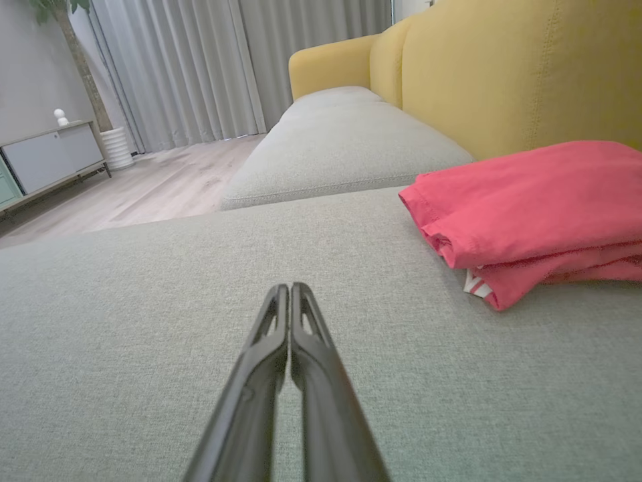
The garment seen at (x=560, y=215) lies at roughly 23.8 cm from the camera.
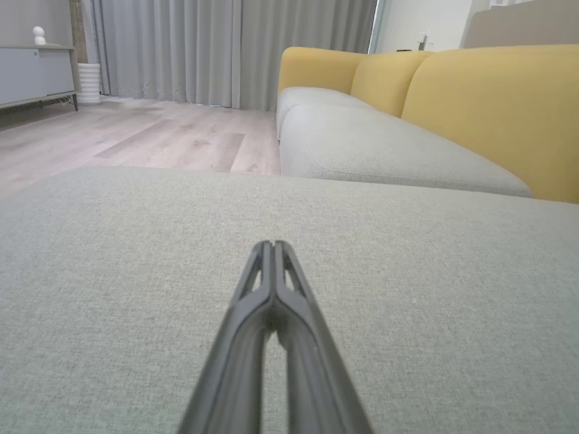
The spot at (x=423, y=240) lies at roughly 32.1 cm from the camera.
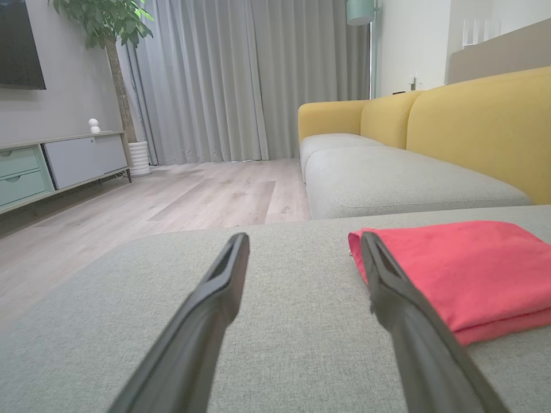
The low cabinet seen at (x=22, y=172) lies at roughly 177.7 cm from the camera.
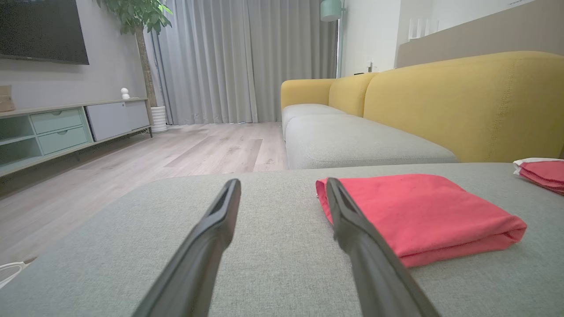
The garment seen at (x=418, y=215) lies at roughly 25.2 cm from the camera.
